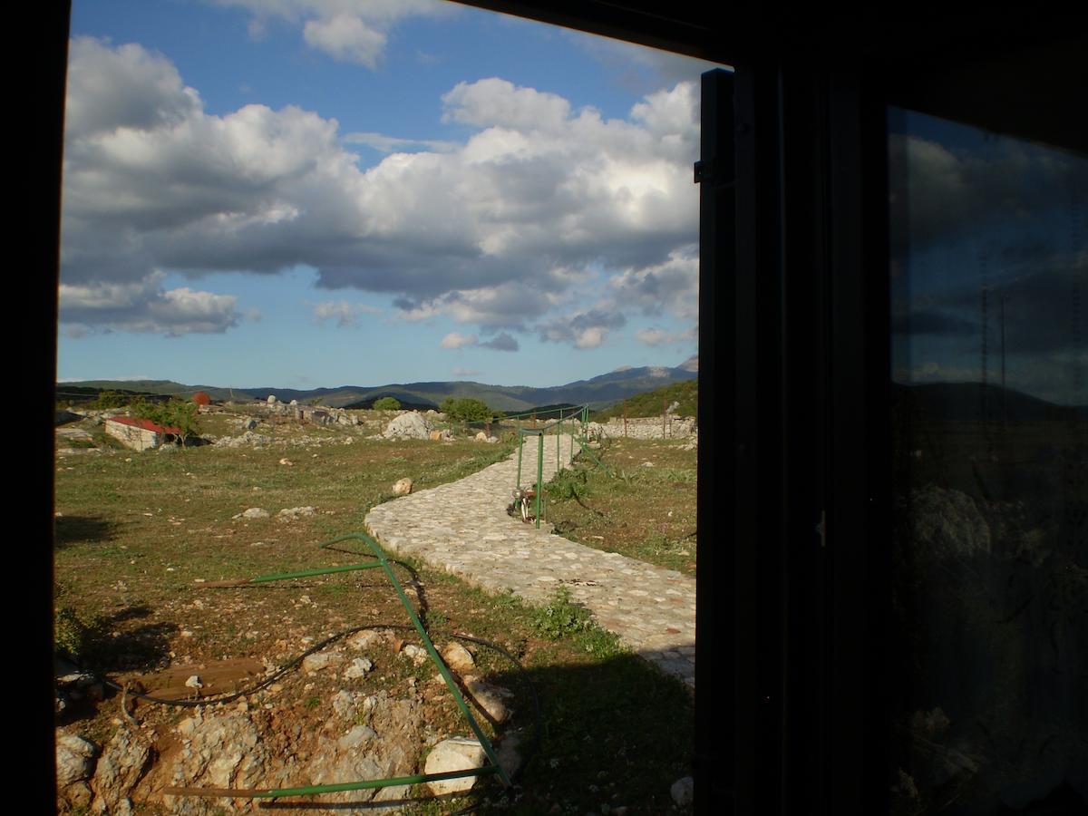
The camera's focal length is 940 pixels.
[request] Give me the range from the camera to the green metal pipe at 374,782. A rough figure will do. Tell me briefly.
[reply] Somewhere near 4.0 m.
